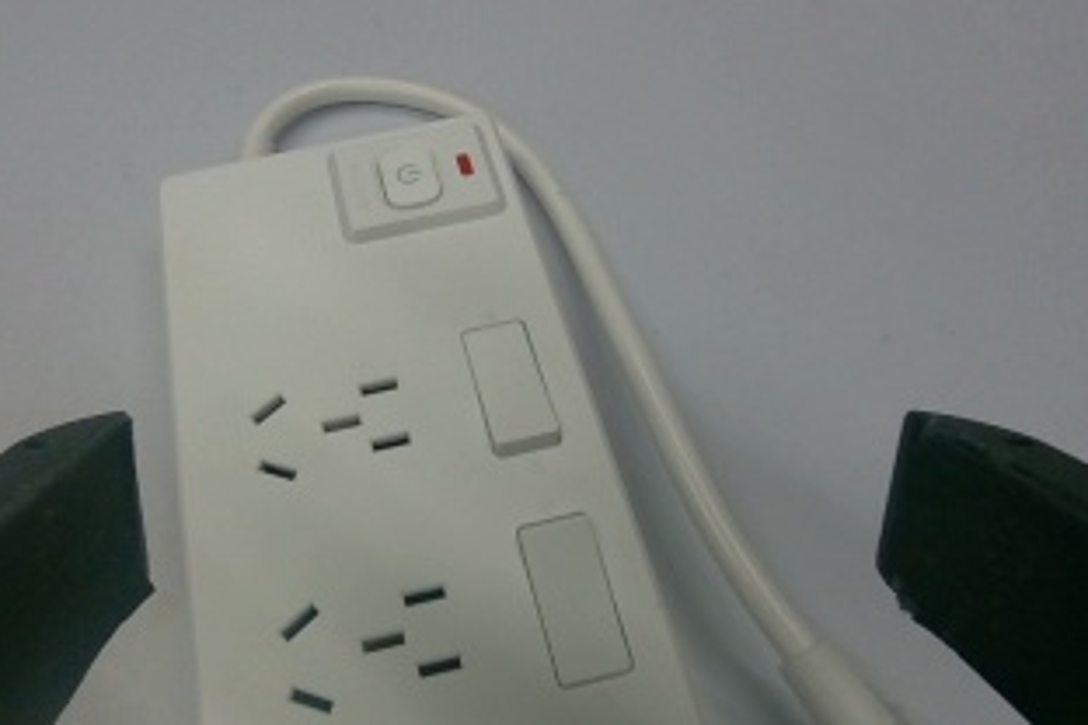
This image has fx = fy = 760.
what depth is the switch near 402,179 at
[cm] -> 17.9 cm
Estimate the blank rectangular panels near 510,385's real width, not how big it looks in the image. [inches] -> 0.5 in
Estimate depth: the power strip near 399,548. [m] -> 0.144 m
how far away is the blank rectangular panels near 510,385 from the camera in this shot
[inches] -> 6.2 in
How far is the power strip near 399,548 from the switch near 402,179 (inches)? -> 3.4 in
